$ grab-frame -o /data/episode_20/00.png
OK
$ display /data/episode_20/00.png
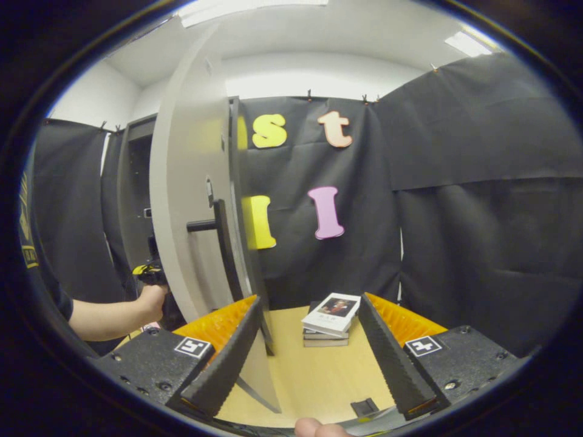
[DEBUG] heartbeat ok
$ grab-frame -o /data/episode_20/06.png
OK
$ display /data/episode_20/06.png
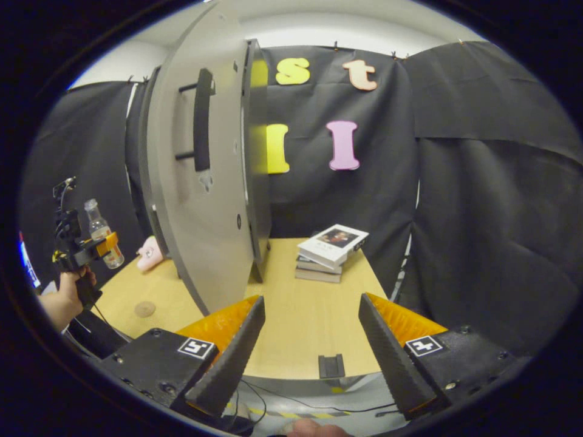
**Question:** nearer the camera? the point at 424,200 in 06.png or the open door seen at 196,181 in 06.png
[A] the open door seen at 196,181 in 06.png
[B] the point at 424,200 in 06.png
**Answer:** A

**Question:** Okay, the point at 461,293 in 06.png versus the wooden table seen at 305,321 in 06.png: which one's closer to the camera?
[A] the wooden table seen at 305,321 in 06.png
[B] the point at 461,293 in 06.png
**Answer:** A

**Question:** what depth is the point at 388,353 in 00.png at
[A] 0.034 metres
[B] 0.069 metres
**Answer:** B

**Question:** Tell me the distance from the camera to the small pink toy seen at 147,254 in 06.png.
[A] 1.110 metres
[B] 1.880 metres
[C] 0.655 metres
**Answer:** C

